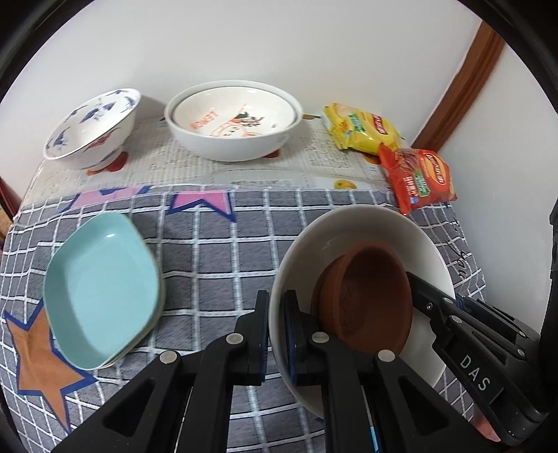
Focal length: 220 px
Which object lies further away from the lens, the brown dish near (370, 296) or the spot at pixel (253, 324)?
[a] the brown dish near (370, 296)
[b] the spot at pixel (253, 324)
[a]

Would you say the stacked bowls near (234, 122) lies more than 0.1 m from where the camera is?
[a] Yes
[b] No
[a]

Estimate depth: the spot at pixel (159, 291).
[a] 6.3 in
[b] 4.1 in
[a]

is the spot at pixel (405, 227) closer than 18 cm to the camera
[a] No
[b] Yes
[b]

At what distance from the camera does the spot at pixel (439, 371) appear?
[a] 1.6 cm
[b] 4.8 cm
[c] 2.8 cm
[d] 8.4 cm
[d]

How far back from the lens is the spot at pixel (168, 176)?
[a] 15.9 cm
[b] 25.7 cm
[b]

